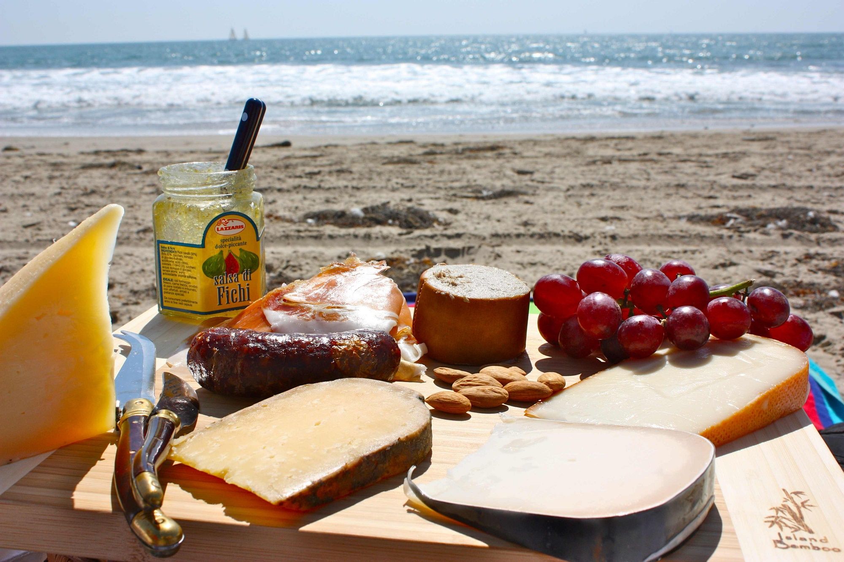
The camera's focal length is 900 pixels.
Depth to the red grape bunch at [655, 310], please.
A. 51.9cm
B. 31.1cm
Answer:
A. 51.9cm
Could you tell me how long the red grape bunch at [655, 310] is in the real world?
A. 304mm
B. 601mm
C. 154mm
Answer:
C. 154mm
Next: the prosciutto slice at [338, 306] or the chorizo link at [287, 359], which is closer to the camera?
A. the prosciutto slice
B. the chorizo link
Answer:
B. the chorizo link
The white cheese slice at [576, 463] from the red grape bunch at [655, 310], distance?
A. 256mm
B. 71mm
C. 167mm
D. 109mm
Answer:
C. 167mm
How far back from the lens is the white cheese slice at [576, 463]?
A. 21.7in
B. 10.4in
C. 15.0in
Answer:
C. 15.0in
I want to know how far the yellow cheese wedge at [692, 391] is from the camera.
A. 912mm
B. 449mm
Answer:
B. 449mm
